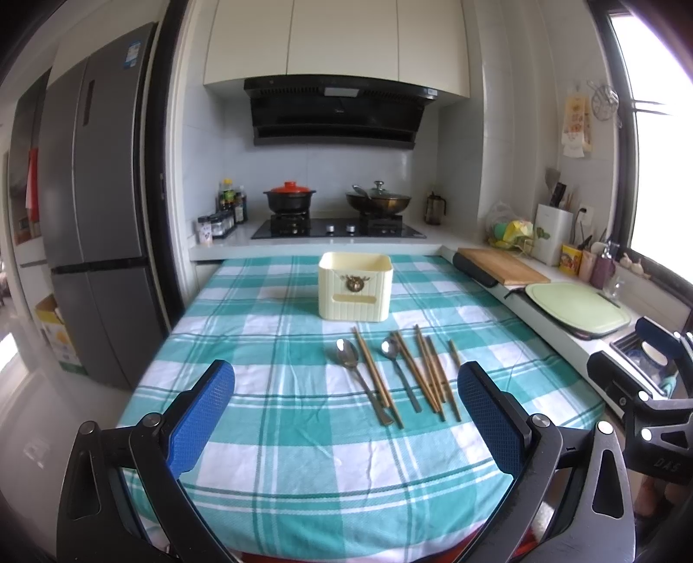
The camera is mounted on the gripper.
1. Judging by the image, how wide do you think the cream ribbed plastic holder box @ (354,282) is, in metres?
0.159 metres
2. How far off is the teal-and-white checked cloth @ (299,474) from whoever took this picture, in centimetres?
26.6 centimetres
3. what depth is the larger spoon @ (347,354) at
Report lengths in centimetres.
47.4 centimetres
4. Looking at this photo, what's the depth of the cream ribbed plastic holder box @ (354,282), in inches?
22.4 inches
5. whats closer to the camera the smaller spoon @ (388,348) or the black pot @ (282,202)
The smaller spoon
